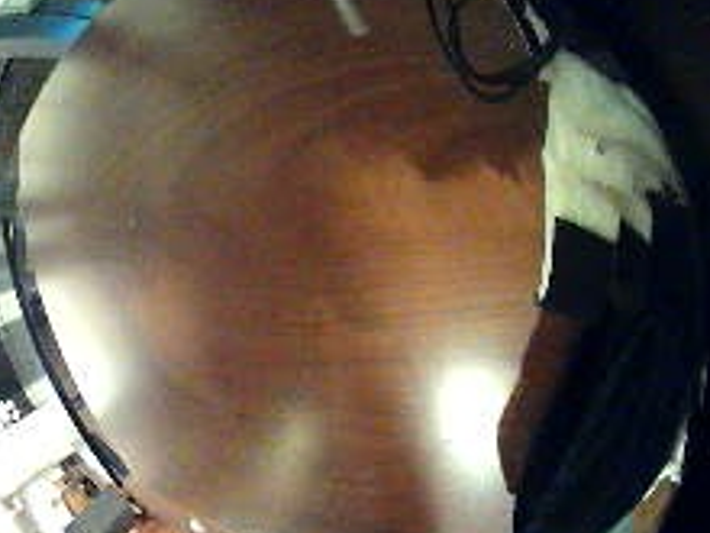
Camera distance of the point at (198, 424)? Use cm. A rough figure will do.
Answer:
12cm
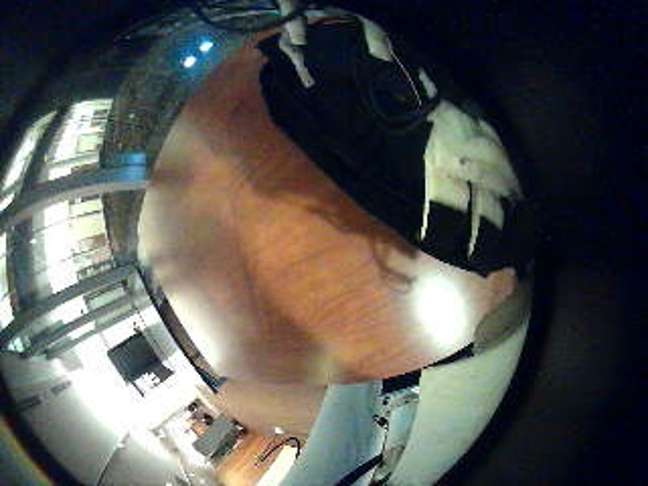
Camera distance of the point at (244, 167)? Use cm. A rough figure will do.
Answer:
17cm
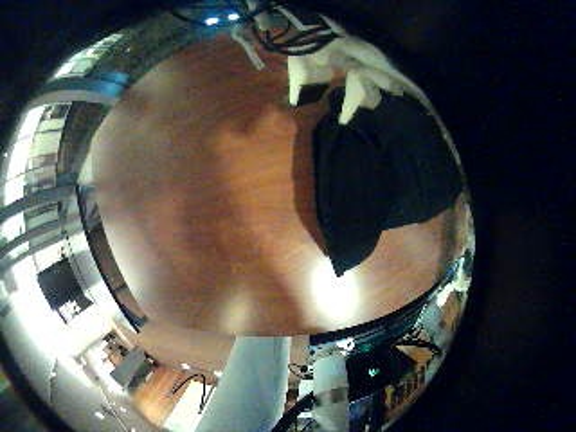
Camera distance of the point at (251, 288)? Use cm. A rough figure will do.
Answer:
19cm
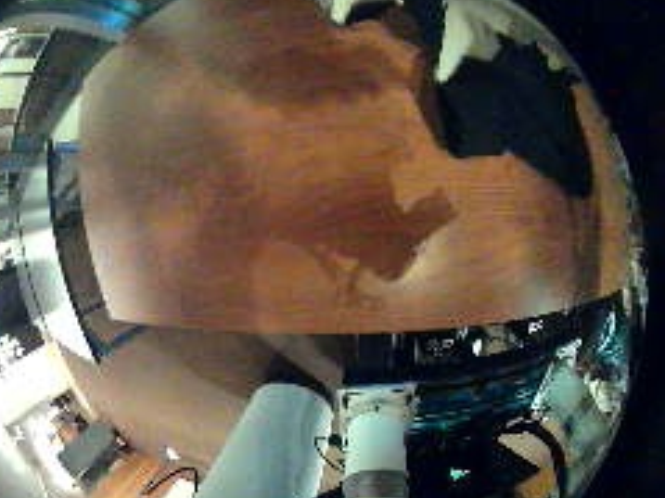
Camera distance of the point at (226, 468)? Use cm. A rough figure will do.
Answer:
45cm
